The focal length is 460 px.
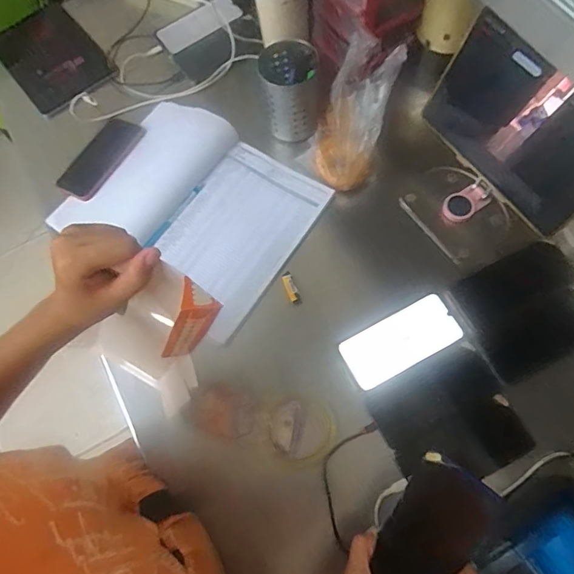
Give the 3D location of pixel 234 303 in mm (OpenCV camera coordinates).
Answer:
(-76, 24, 666)

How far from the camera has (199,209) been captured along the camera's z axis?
73.2cm

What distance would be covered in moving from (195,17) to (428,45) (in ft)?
1.46

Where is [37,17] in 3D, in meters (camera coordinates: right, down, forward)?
(-0.478, -0.517, 0.880)

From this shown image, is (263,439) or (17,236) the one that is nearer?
(263,439)

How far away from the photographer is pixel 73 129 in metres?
1.61

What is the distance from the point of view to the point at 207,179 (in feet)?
2.45

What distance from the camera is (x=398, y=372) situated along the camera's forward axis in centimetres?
62.2

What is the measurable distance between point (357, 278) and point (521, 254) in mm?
236

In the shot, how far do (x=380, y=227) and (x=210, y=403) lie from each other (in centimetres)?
36.1

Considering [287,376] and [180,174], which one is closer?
[287,376]

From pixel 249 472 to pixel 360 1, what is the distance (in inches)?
27.49

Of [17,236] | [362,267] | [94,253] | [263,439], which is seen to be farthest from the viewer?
[17,236]

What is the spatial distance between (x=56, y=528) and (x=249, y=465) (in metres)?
0.37

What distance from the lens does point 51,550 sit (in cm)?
25.5

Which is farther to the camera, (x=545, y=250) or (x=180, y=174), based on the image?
(x=180, y=174)

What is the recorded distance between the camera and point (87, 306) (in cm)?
36.9

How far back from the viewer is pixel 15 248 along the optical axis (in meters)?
1.62

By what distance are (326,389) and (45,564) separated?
414 millimetres

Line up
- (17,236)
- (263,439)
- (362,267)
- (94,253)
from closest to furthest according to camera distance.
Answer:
(94,253)
(263,439)
(362,267)
(17,236)

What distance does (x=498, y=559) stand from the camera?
470mm

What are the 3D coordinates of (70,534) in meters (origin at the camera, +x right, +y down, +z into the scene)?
(-0.127, 0.145, 0.269)

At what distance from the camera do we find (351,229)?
2.315ft
